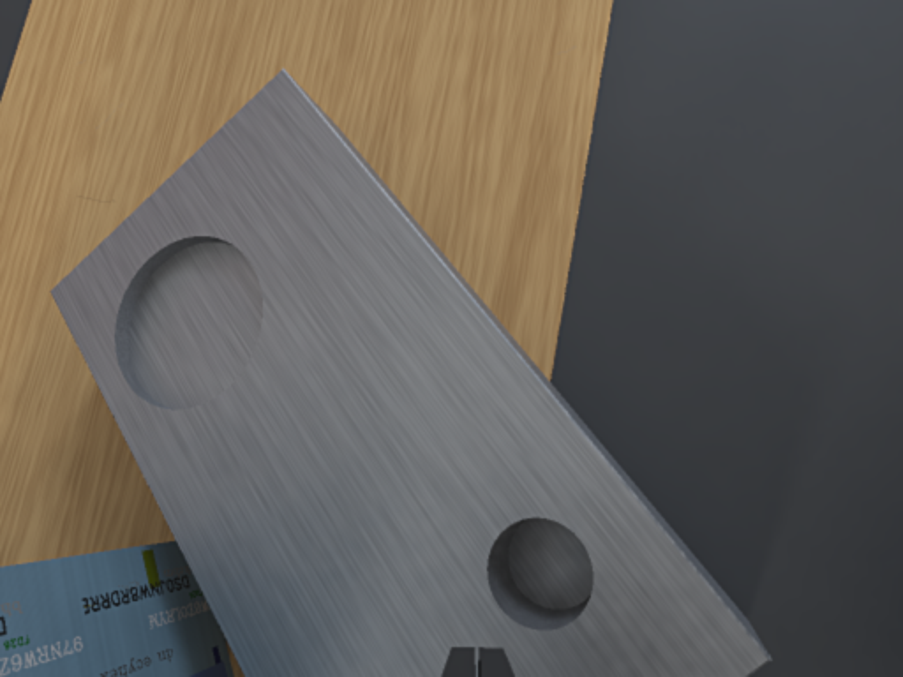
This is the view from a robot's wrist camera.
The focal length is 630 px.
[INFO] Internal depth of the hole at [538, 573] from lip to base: 20 mm
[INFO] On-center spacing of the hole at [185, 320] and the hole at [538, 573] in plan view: 111 mm
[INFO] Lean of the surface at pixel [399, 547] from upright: 90°
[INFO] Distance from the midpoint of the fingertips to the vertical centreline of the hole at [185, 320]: 112 mm
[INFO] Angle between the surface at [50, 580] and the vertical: 0°
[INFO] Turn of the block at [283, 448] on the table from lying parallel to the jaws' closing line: 51°
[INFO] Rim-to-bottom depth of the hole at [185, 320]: 5 mm
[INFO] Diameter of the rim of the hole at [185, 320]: 48 mm
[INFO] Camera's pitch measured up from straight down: 21°
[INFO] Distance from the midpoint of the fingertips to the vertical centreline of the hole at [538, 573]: 12 mm
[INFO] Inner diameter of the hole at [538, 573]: 22 mm
